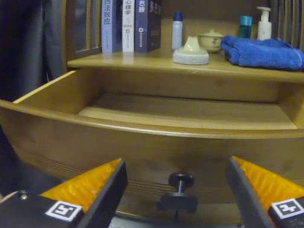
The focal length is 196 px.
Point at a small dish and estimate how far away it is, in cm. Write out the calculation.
Position in the image: (190, 52)
Edge pixels: (174, 50), (206, 50)
Apparent span = 206 - 174 = 32 px
Actual span ~ 6.4 cm
Depth = focal length * actual span / apparent span = 196 * 6.4 / 32 = 39.2 cm
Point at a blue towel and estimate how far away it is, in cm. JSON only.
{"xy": [264, 52], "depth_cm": 36.5}
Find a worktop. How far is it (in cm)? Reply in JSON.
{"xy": [150, 62], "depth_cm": 39.8}
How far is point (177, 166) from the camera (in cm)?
16.8
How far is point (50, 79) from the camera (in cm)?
71.1
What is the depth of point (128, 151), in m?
0.17
